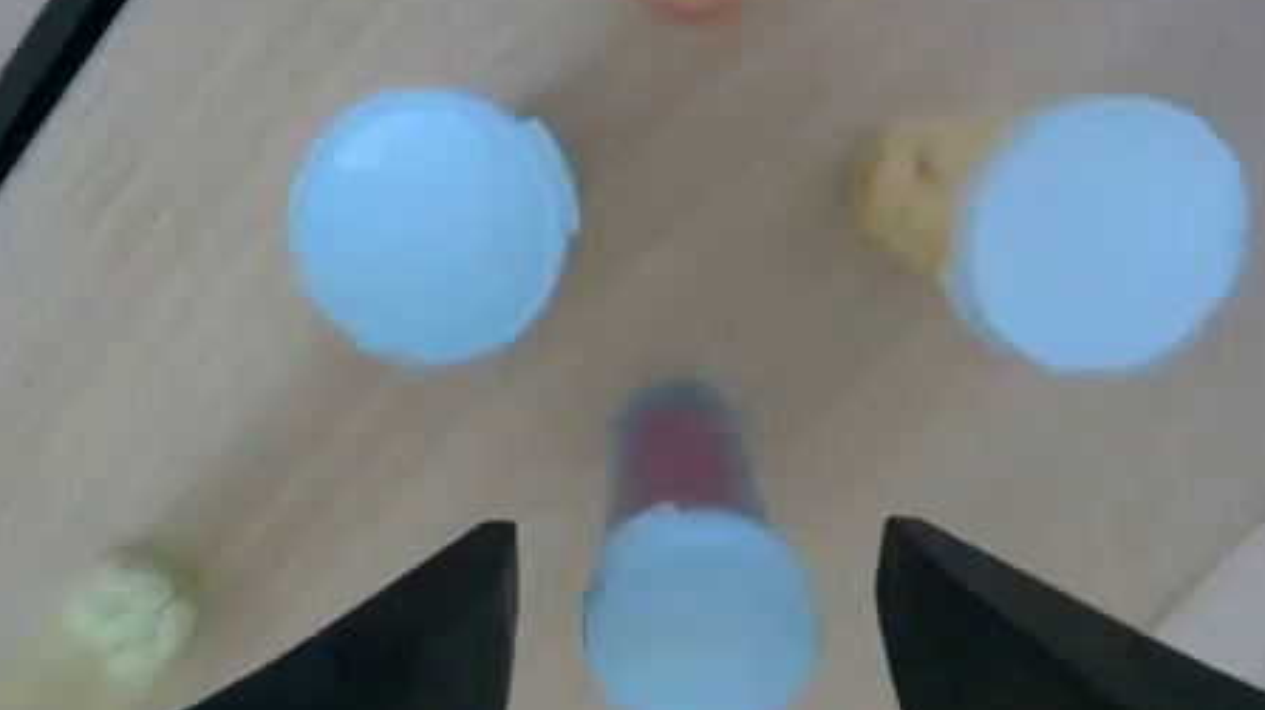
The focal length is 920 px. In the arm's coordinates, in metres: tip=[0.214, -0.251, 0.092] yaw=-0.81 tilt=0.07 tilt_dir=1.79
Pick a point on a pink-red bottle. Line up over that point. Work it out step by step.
Pink-red bottle: at (691, 601)
Where the gripper would land: (702, 558)
Gap right in the image ≈ -0.001 m
Gap up in the image ≈ 0.001 m
Image right, in the arm's axes = (cos(yaw), sin(yaw)) = (cos(-0.81), sin(-0.81)) = (0.689, -0.724)
Image up, in the arm's axes = (-sin(yaw), cos(yaw)) = (0.724, 0.689)
Move = gap right * image right + gap up * image up = -0.001 * (0.689, -0.724) + 0.001 * (0.724, 0.689) = (0.000, 0.001) m
Target = tip + move = (0.214, -0.251) + (0.000, 0.001) = (0.214, -0.250) m
Length of the move = sqrt(0.000^2 + 0.001^2) = 0.001 m
Lined up to begin with (within 0.02 m)? 0.001 < 0.02, so yes
